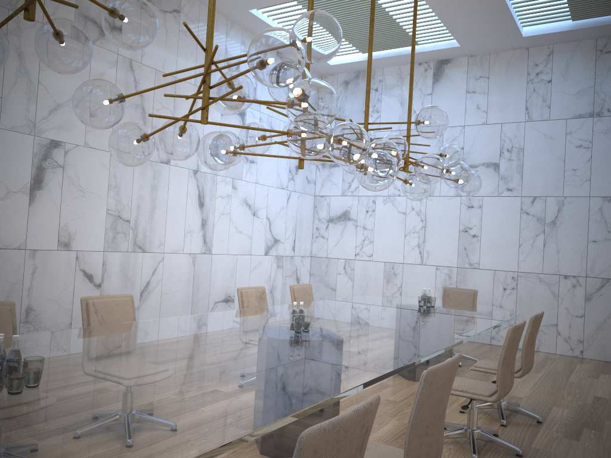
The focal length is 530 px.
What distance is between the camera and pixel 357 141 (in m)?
3.28

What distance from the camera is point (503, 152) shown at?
8964mm

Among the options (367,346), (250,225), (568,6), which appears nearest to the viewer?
(367,346)

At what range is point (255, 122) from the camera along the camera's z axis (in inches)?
172

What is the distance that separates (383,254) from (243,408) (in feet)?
26.7

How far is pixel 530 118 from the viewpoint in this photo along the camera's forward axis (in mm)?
8767

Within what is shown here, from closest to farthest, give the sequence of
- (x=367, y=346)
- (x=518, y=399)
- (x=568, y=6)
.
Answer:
(x=367, y=346) → (x=518, y=399) → (x=568, y=6)

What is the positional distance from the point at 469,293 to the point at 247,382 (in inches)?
226

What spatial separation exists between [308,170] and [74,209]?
5.31m

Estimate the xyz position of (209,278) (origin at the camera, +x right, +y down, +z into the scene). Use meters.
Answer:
(-1.50, 0.77, 8.28)

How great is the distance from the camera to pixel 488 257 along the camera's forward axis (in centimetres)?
899

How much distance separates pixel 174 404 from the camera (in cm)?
206

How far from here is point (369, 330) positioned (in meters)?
4.24

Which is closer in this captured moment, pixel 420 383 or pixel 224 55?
pixel 420 383

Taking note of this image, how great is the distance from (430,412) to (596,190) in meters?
7.18

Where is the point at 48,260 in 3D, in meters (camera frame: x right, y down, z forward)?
(-2.91, 0.35, 5.99)

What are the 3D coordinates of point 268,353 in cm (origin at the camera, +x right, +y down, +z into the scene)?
(-22, 73, 310)

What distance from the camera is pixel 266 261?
9542mm

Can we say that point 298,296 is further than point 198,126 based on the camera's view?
No

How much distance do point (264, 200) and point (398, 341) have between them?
594 cm

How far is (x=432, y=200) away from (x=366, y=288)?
6.85ft

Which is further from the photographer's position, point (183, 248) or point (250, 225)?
point (250, 225)

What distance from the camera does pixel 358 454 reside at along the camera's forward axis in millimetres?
1734
